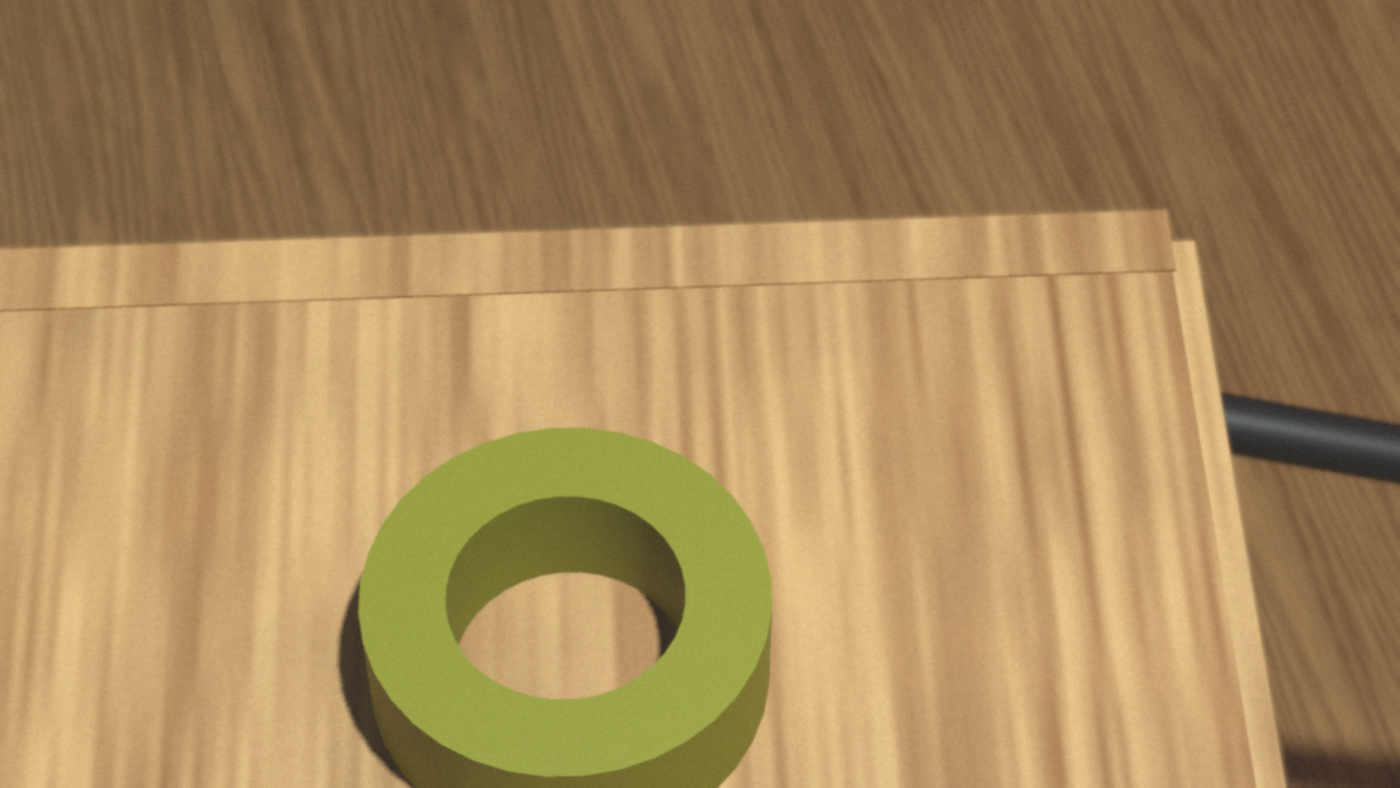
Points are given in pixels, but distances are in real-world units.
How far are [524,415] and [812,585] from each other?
51 millimetres

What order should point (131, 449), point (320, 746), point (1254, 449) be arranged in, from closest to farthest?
point (320, 746) < point (131, 449) < point (1254, 449)

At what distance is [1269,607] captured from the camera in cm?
91.8

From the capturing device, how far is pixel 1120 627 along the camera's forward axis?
0.462 meters

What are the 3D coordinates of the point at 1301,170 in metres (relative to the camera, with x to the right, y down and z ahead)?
(0.183, -0.068, 1.010)

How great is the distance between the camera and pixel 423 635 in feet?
1.439

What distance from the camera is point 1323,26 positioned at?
1045 millimetres

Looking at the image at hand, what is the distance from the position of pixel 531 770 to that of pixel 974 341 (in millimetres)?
106

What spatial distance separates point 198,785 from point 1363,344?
1.933 ft

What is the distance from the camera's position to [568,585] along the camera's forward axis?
1.529ft

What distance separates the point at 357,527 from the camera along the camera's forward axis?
47.2 cm

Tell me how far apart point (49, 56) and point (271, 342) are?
572mm

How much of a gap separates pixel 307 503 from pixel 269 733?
38mm

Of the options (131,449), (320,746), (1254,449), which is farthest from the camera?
(1254,449)

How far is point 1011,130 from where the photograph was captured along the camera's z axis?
1019 mm

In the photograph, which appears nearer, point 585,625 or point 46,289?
point 585,625

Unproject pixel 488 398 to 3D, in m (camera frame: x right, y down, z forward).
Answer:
(-0.031, 0.001, 0.485)

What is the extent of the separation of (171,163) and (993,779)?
2.003ft

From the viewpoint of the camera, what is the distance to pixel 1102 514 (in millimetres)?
473

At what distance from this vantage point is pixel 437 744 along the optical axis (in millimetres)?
430

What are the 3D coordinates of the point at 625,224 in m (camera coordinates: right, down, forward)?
(-0.022, -0.051, 0.997)

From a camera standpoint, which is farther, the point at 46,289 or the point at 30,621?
the point at 46,289
